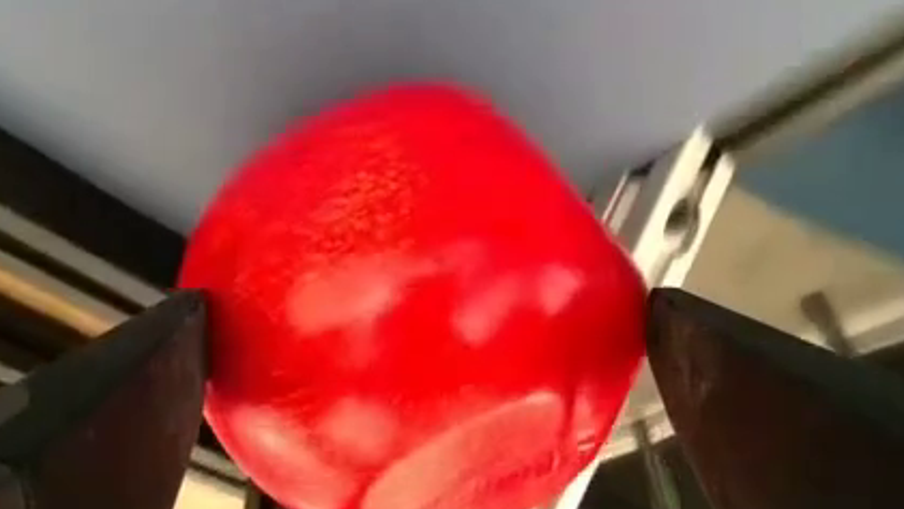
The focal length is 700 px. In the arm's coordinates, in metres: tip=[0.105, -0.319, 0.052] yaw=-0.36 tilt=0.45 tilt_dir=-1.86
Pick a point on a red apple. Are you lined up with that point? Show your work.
Red apple: at (406, 312)
Spot straight below the gripper: (423, 320)
Error right in the image ≈ -0.003 m
Error up in the image ≈ 0.015 m
Image right, in the arm's axes = (cos(yaw), sin(yaw)) = (cos(-0.36), sin(-0.36)) = (0.936, -0.352)
Image up, in the arm's axes = (-sin(yaw), cos(yaw)) = (0.352, 0.936)
Move = error right * image right + error up * image up = -0.003 * (0.936, -0.352) + 0.015 * (0.352, 0.936) = (0.002, 0.015) m
New position = tip + move = (0.105, -0.319) + (0.002, 0.015) = (0.107, -0.304) m
Length of the move = sqrt(0.002^2 + 0.015^2) = 0.015 m
Lined up (within 0.02 m)? 0.015 < 0.02, so yes
